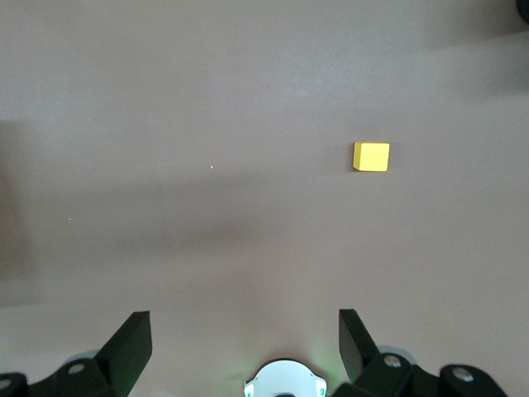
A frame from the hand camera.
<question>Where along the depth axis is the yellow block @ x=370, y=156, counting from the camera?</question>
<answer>Around 561 millimetres</answer>
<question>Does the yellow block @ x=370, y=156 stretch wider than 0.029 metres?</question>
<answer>Yes</answer>
